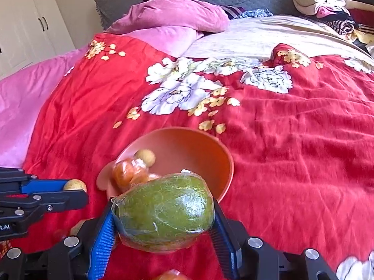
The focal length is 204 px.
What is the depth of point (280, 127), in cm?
22.5
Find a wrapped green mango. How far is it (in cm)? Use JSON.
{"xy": [163, 212], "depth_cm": 8.7}
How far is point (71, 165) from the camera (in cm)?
32.2
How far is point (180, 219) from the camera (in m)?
0.087
